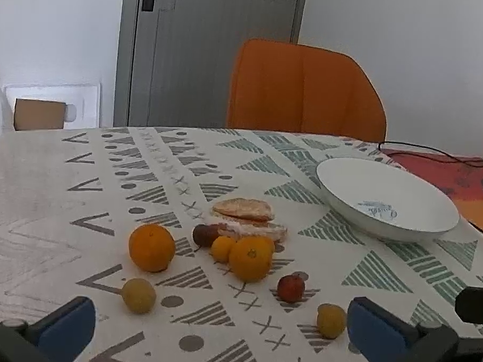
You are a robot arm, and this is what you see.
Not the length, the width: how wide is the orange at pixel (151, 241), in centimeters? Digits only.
4.0
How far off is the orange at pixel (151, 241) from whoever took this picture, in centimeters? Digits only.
33.2
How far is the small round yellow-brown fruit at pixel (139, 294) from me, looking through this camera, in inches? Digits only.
11.5
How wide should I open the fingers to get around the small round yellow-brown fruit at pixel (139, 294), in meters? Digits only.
0.028
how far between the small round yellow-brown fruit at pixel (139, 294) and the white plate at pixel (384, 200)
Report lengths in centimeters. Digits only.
38.6
